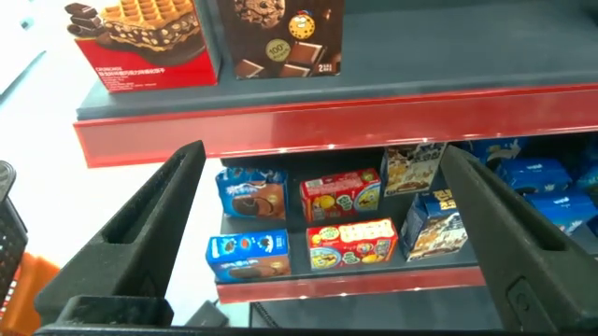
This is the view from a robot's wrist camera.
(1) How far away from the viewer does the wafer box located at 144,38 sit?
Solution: Approx. 218 mm.
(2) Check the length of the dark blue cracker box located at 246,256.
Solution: Approx. 125 mm.
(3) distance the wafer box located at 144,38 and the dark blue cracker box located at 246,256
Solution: Approx. 341 mm.
